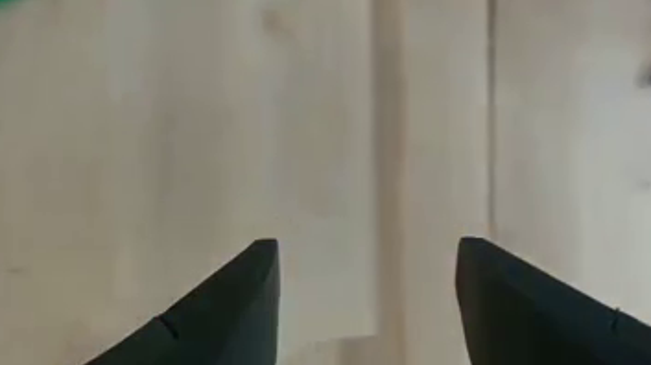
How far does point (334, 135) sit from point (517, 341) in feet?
0.437

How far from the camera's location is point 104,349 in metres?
0.197

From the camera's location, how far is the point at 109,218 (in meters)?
0.194

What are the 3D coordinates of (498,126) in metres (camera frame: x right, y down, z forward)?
(0.064, -0.021, 0.221)

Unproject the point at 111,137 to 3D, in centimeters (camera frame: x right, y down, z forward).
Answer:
(-6.9, -1.5, 19.3)

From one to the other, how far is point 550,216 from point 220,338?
0.618 feet

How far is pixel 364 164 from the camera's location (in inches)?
8.32

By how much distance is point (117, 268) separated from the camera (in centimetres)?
19.6

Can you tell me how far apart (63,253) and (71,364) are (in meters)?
0.036

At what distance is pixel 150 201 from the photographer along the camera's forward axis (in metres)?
0.197

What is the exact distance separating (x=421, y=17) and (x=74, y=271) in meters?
0.145

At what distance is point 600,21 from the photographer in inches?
8.94

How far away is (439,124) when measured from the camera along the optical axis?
0.217m

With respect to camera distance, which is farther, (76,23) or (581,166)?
(581,166)

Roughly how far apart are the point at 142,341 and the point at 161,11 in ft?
0.489

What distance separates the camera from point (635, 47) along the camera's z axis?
0.231 meters

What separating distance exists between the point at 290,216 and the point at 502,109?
0.088m

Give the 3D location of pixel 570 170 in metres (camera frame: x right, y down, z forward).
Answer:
(0.094, -0.005, 0.229)

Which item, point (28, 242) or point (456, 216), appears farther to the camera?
point (456, 216)

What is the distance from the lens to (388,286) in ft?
0.711

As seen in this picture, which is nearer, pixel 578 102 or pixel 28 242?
pixel 28 242
